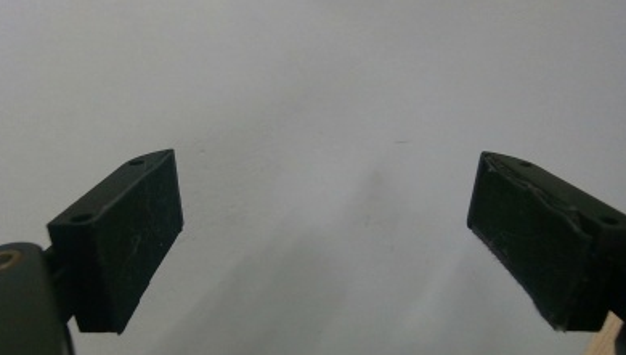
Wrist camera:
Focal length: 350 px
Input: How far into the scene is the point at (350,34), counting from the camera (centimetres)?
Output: 20.0
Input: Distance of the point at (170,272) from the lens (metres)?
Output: 0.138
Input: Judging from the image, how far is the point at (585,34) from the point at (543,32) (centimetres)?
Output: 2.4
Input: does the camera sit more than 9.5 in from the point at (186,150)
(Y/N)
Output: N
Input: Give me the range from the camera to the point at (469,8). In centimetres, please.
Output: 21.3
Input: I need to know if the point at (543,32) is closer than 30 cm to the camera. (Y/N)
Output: Y
